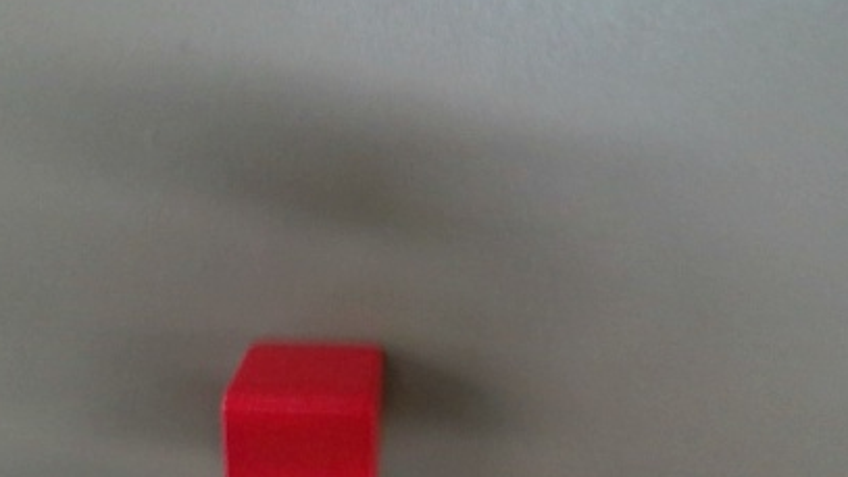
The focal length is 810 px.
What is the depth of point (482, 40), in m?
0.26
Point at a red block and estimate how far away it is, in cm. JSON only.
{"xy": [303, 403], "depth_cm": 24.7}
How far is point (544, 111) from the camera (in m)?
0.26
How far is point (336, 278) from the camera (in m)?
0.28
